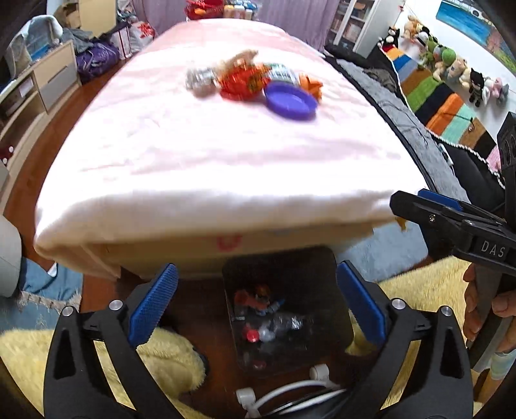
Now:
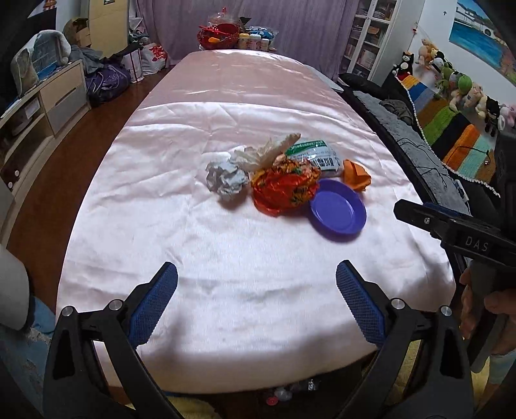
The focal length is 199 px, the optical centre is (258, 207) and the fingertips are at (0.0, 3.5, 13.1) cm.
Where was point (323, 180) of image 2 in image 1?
[280, 85]
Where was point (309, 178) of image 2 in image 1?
[261, 70]
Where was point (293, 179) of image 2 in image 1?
[249, 72]
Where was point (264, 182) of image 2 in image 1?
[228, 77]
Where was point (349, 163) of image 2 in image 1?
[304, 77]
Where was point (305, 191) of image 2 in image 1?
[258, 79]
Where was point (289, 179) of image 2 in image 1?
[246, 73]
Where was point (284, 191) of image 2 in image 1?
[243, 81]
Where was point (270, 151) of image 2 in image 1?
[233, 58]
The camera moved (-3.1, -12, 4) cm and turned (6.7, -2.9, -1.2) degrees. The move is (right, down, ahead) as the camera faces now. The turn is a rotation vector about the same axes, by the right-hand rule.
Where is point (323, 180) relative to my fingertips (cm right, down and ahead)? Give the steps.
Same point in image 1: (280, 85)
Lens distortion: too large to triangulate
Depth by eye ≈ 23.6 cm
Right of the camera ≈ 8.1 cm
Down from the camera ≈ -3.4 cm
Offset = (right, down, depth) − fingertips = (8.1, -3.4, 23.6) − (0.0, 3.5, 13.1) = (8.1, -6.9, 10.5) cm
Between the fingers? no
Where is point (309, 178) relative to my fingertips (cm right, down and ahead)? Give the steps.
Same point in image 1: (261, 70)
Lens distortion: too large to triangulate
Depth by eye ≈ 18.4 cm
Right of the camera = (x − centre x) × depth ÷ focal length = (309 − 258) × 18.4 ÷ 199 = 4.7 cm
Down from the camera = (y − centre y) × depth ÷ focal length = (178 − 207) × 18.4 ÷ 199 = -2.7 cm
Offset = (right, down, depth) − fingertips = (4.7, -2.7, 18.4) − (0.0, 3.5, 13.1) = (4.7, -6.2, 5.3) cm
Between the fingers? no
